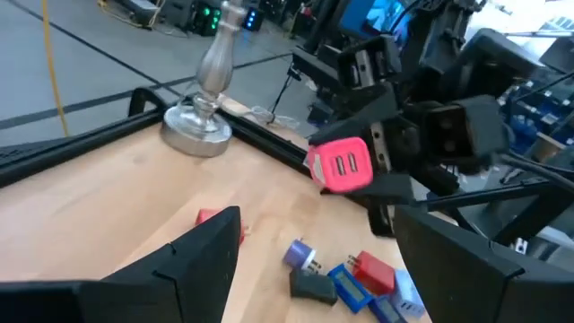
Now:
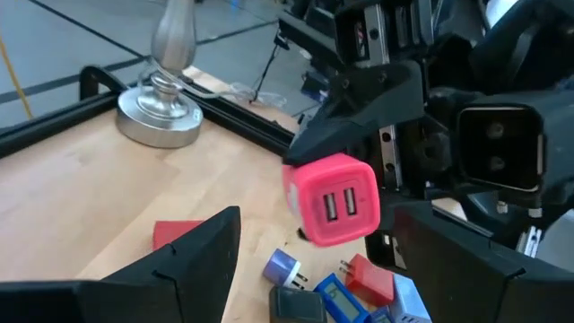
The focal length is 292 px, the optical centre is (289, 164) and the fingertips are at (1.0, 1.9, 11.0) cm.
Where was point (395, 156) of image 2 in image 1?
[384, 148]
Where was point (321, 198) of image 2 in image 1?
[334, 159]
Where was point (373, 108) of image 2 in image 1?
[364, 111]
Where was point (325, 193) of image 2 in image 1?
[336, 156]
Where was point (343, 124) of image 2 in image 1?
[346, 121]
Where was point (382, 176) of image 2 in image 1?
[376, 163]
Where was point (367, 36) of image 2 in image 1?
[358, 69]
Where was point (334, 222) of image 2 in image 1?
[343, 176]
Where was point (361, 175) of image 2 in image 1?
[358, 145]
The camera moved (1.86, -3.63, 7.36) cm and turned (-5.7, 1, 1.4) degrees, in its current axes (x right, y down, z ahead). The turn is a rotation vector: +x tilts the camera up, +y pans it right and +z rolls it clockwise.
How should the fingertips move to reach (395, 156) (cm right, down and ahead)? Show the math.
Match in image 1: (384, 148)
Lens distortion: small
With the camera's turn undone = (384, 148) rotated by (5.7, -1, -1.4) degrees = (379, 116)
Disparity in y = 116 - 156 = -40 px
Pixels from centre = 116 - 164 = -48 px
Depth = (focal length * move down - pixels from centre * move ahead) / disparity = (292 * (-3.63) - (-48) * 7.36) / (-40) = (-1059.96 - (-353.28)) / (-40) = -706.68 / (-40) = 17.7 cm
Right of the camera = (x - centre x) * depth / focal length = (395 - 289) * 17.7 / 292 = 6.4 cm
Down from the camera = (y - centre y) * depth / focal length = (156 - 164) * 17.7 / 292 = -0.5 cm
From the fingertips = (right, down, depth) - fingertips = (6.4, -0.5, 17.7) - (1.0, 1.9, 11.0) = (5.4, -2.4, 6.7) cm
Is that point where the fingertips would close? no
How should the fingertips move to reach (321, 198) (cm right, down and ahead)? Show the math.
Match in image 1: (334, 159)
Lens distortion: small
With the camera's turn undone = (334, 159) rotated by (5.7, -1, -1.4) degrees = (329, 129)
Disparity in y = 129 - 198 = -69 px
Pixels from centre = 129 - 164 = -35 px
Depth = (focal length * move down - pixels from centre * move ahead) / disparity = (292 * (-3.63) - (-35) * 7.36) / (-69) = (-1059.96 - (-257.6)) / (-69) = -802.36 / (-69) = 11.6 cm
Right of the camera = (x - centre x) * depth / focal length = (321 - 289) * 11.6 / 292 = 1.3 cm
Down from the camera = (y - centre y) * depth / focal length = (198 - 164) * 11.6 / 292 = 1.4 cm
From the fingertips = (right, down, depth) - fingertips = (1.3, 1.4, 11.6) - (1.0, 1.9, 11.0) = (0.3, -0.5, 0.6) cm
Is that point where the fingertips would close? maybe
